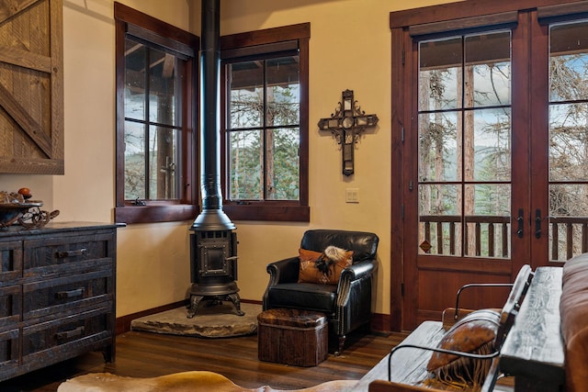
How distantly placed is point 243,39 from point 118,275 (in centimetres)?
248

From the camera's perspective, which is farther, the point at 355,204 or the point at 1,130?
the point at 355,204

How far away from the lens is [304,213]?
4.64 metres

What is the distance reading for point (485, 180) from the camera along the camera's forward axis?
4.05 m

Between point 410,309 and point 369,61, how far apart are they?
2125 millimetres

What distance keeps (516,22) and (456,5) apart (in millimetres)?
478

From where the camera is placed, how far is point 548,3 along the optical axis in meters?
3.78

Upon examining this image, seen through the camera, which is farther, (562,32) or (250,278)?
(250,278)

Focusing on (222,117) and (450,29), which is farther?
(222,117)

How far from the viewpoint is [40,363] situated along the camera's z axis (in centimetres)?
297

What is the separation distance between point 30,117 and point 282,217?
224 centimetres

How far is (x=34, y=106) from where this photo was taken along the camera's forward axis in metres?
3.34

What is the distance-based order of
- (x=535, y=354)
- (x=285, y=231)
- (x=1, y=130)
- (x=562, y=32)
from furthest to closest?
(x=285, y=231)
(x=562, y=32)
(x=1, y=130)
(x=535, y=354)

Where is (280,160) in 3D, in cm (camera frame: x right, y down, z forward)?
(-13, -34, 489)

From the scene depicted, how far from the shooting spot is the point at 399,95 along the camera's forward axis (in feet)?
14.0

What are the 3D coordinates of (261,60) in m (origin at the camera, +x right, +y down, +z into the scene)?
(-0.32, -1.32, 4.99)

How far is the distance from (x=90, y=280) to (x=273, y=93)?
2515 mm

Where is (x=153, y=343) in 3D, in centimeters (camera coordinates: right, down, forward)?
(-107, 113, 393)

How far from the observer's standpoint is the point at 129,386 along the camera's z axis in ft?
9.82

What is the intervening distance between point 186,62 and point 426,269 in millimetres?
3011

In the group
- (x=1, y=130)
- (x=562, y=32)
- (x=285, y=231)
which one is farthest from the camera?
(x=285, y=231)

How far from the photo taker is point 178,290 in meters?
4.89

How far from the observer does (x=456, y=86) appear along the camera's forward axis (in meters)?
4.16
